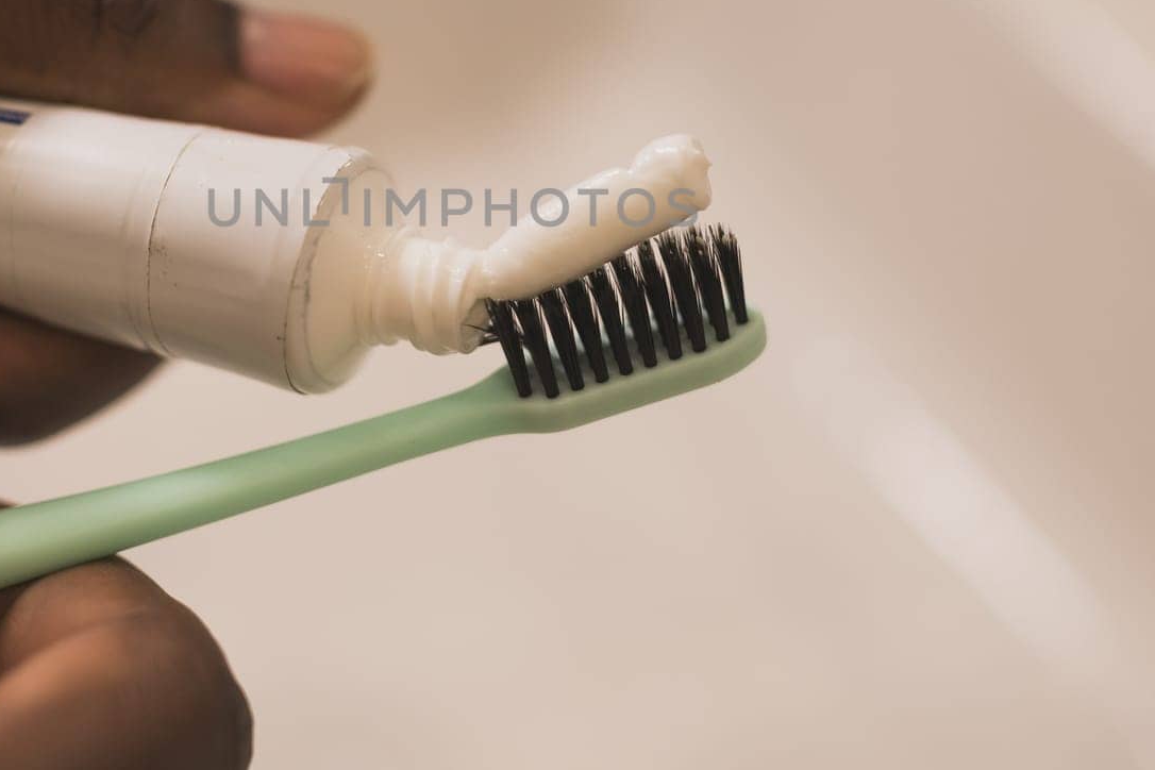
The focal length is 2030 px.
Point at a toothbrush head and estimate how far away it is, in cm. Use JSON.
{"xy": [630, 328], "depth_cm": 22.0}
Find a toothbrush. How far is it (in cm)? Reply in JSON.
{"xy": [541, 344], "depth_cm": 21.5}
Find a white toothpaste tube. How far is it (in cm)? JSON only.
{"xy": [155, 219], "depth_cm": 21.5}
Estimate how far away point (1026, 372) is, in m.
0.290
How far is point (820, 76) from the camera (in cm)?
32.8
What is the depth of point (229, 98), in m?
0.251
